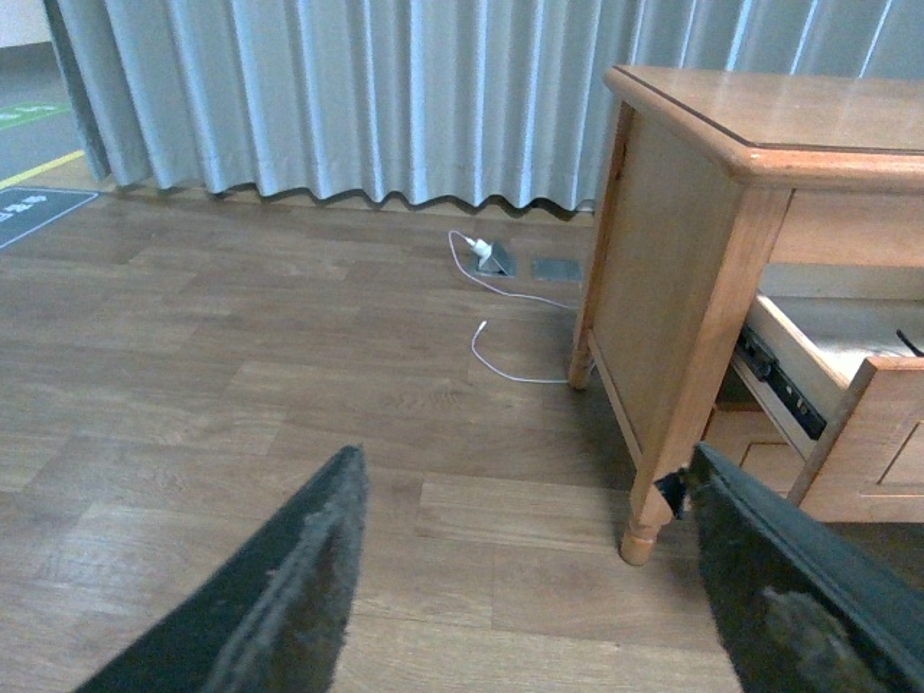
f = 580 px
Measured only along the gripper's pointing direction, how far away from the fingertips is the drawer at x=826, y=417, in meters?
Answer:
0.250 m
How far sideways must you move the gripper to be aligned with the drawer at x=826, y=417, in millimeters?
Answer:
Right 250 mm
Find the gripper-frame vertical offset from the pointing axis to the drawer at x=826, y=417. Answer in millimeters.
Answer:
Down 171 mm
